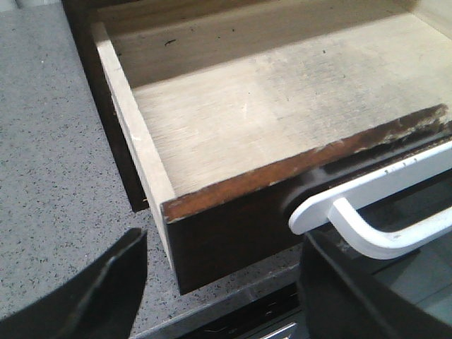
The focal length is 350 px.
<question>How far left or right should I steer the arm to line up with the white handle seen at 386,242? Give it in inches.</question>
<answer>right: 2.7 inches</answer>
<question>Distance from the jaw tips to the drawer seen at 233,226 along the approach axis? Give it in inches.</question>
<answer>approximately 1.2 inches</answer>
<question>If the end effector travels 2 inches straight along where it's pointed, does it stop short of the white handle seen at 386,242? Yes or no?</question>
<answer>no</answer>
